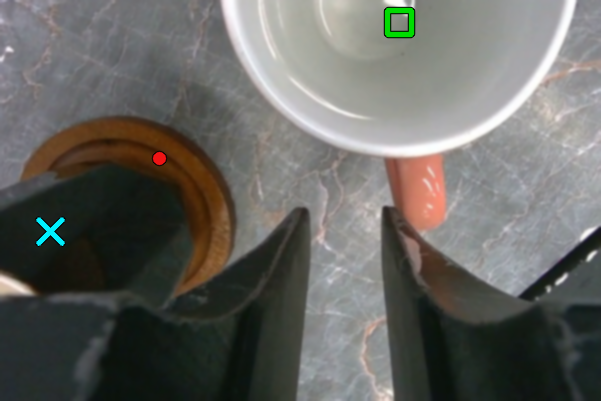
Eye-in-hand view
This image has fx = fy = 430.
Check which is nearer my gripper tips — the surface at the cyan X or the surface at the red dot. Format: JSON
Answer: {"answer": "surface at the cyan X"}
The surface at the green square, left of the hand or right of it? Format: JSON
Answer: {"answer": "right"}
